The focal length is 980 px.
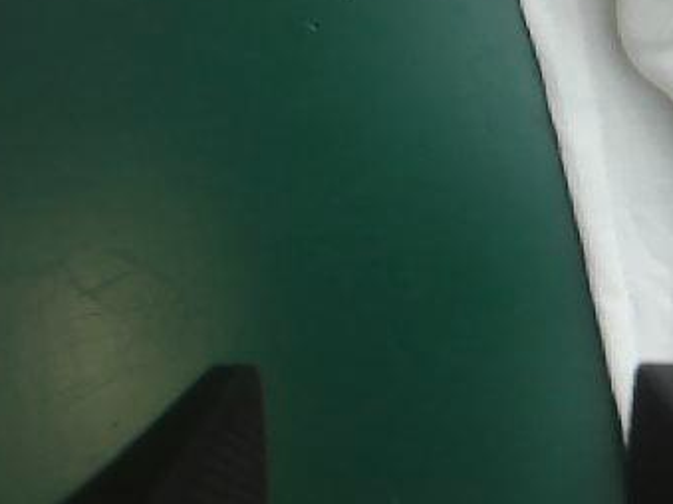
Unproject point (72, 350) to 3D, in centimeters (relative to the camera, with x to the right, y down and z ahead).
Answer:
(-7.4, 2.7, 29.4)

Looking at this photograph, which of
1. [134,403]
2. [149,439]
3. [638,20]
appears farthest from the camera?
[134,403]

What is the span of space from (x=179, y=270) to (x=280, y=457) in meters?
0.060

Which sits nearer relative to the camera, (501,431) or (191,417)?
(191,417)

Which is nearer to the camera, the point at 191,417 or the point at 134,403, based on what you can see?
the point at 191,417

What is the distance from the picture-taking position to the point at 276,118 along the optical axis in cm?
27.9

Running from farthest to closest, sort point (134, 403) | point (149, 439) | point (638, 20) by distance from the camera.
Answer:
point (134, 403)
point (638, 20)
point (149, 439)

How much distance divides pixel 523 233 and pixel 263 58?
8.8 cm

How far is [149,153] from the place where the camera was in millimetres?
285

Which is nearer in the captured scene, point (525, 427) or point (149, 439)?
point (149, 439)

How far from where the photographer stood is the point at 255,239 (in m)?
0.283

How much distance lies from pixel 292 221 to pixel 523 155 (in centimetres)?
6.7

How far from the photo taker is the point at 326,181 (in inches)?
10.94

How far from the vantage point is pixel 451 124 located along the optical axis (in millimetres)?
271

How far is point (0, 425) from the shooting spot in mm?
298

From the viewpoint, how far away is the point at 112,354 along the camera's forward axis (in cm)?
29.2

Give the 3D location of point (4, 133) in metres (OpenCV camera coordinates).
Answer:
(-0.094, -0.034, 0.292)

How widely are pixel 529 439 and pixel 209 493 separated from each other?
0.189 m

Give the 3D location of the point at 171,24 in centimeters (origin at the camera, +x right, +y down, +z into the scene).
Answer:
(-4.6, -6.5, 28.1)

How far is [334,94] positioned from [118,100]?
6.2 centimetres

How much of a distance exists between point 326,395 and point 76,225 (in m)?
0.086

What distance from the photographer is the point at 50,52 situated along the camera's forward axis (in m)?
0.288

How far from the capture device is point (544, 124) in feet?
0.874
